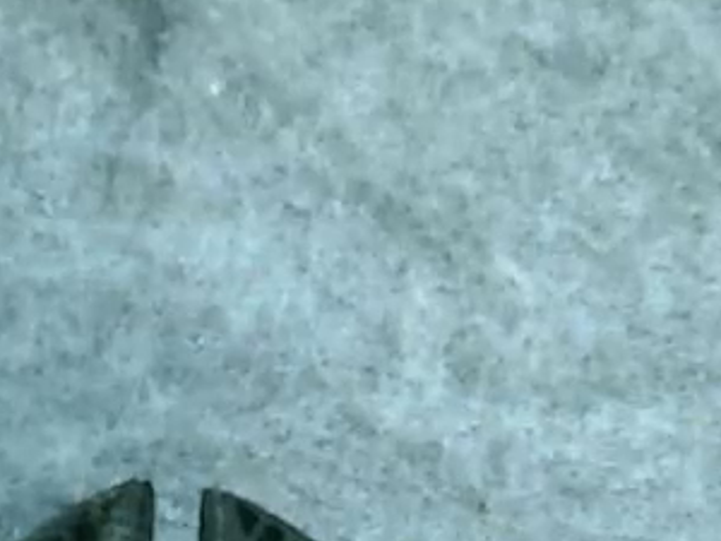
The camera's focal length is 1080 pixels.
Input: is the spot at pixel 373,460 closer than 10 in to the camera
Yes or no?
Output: Yes.
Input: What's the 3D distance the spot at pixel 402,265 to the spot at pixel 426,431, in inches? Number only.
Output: 0.8
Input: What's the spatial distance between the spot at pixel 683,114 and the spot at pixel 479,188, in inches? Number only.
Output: 1.2
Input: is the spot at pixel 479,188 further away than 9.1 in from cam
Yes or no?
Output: No.
